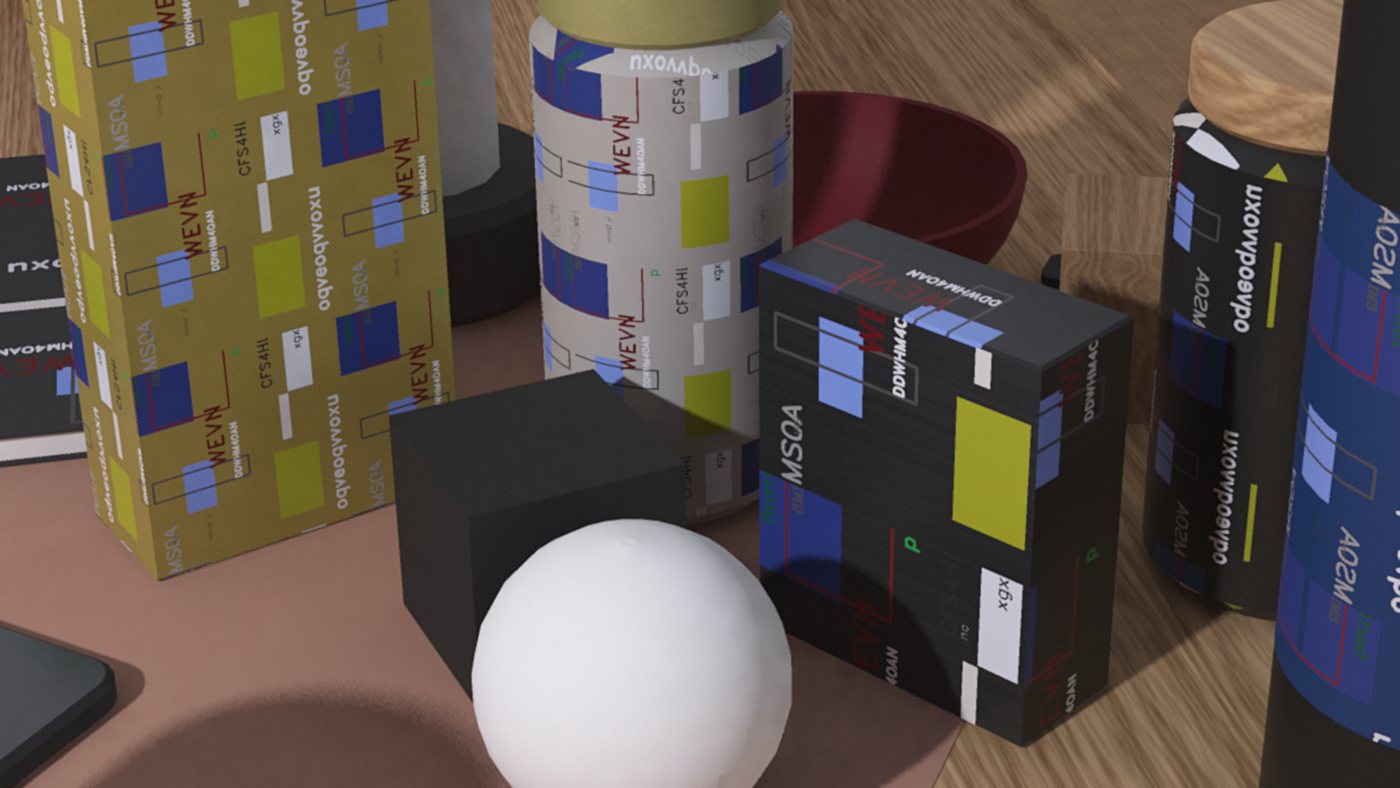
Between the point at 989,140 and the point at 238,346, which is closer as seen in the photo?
the point at 238,346

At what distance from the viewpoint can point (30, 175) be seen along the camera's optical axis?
84.4cm

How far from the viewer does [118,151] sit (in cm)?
58.9

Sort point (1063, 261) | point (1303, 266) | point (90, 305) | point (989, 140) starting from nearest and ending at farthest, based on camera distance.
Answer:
point (1303, 266), point (90, 305), point (1063, 261), point (989, 140)

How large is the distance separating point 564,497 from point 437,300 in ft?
0.33

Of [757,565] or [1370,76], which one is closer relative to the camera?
[1370,76]

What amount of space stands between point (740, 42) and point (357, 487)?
155 mm

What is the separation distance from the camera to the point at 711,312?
62.9 centimetres

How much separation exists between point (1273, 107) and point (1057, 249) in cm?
24.8

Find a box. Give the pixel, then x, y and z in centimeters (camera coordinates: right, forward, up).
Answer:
[942, 473], at (5.2, 56.1, -1.7)

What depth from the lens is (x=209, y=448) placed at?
63.4 centimetres

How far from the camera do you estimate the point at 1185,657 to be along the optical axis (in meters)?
0.61

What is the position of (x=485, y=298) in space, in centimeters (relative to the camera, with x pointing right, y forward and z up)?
(-6.3, 76.0, 2.8)

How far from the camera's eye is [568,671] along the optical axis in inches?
20.13

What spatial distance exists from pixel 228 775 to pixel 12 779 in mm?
46

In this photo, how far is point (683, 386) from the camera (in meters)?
0.64

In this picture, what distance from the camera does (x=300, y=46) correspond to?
605 mm

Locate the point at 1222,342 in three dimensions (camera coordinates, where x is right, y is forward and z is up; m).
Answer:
(0.118, 0.589, 0.012)
